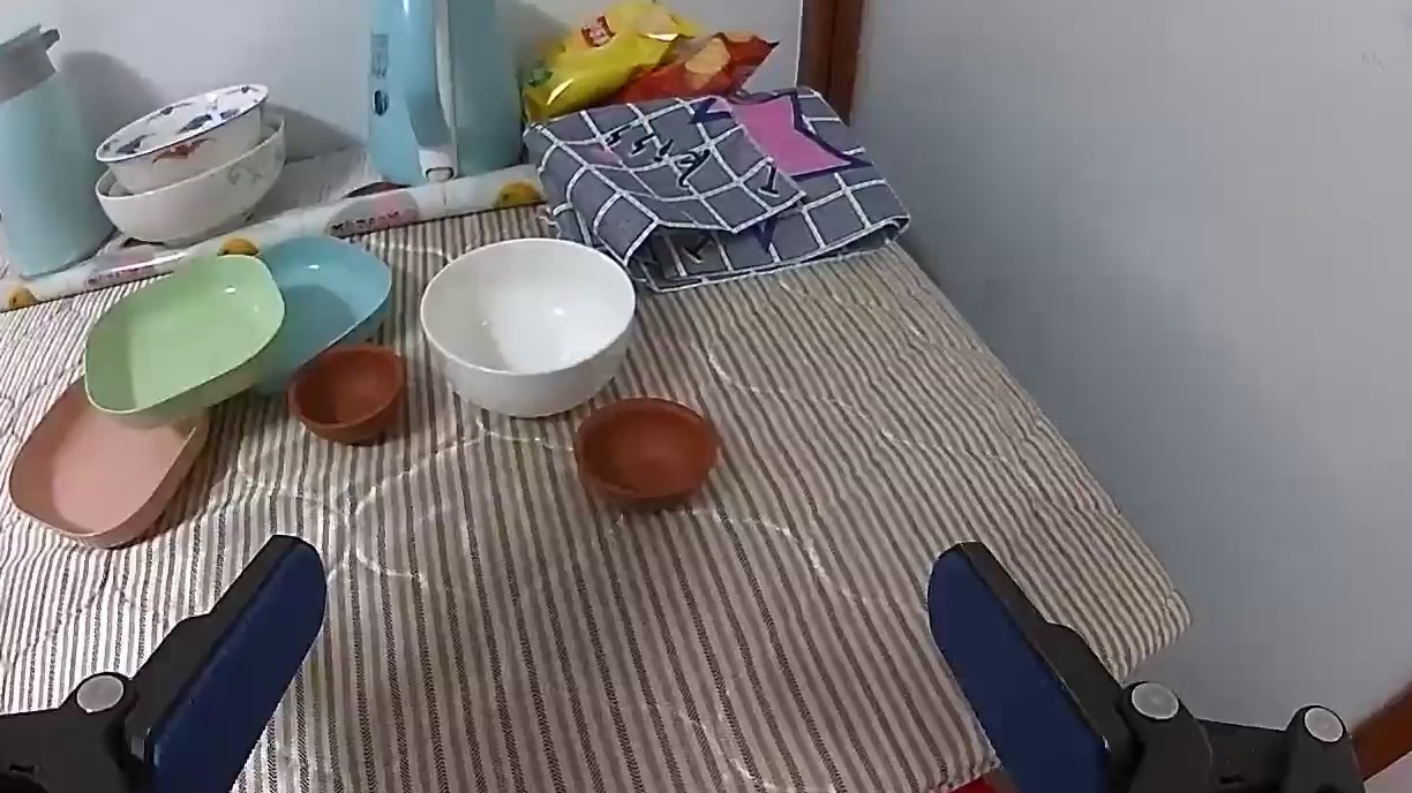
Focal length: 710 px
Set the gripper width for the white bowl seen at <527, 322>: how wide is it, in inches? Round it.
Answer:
5 in
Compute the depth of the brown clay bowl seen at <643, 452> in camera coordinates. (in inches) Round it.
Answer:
15 in
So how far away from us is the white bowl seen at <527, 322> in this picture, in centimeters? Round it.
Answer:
44 cm
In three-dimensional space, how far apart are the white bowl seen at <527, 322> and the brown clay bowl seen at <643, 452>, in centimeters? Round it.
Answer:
12 cm
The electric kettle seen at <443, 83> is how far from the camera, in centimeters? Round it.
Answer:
53 cm
